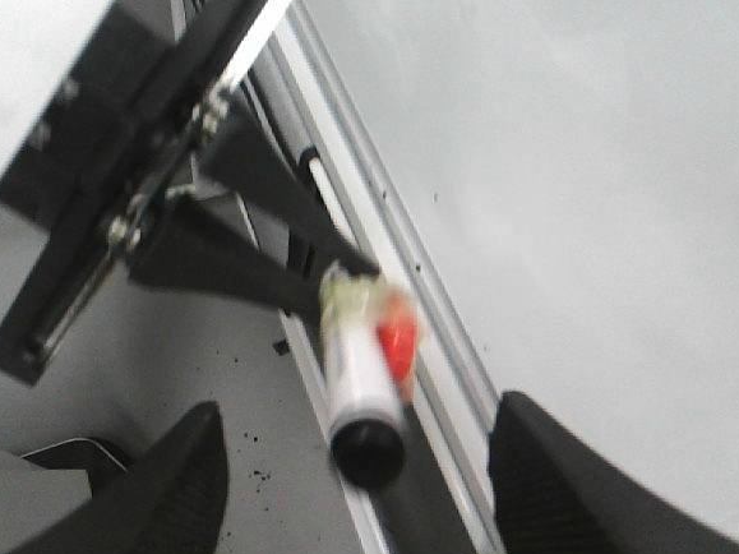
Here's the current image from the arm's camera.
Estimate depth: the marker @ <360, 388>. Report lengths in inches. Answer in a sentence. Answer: The marker @ <360, 388> appears at a camera distance of 4.9 inches.
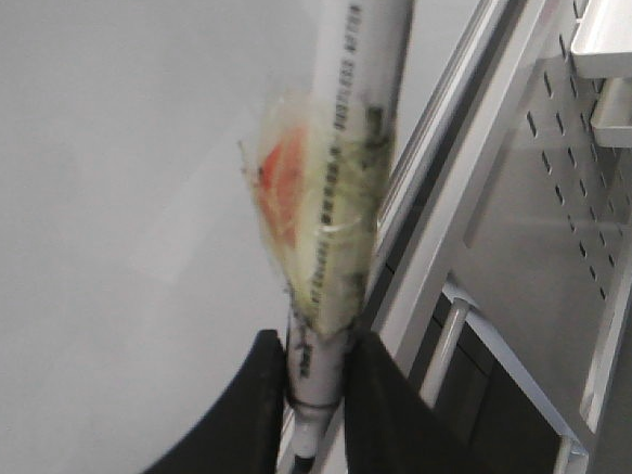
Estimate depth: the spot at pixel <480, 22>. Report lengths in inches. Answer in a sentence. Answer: The spot at pixel <480, 22> appears at a camera distance of 11.5 inches.
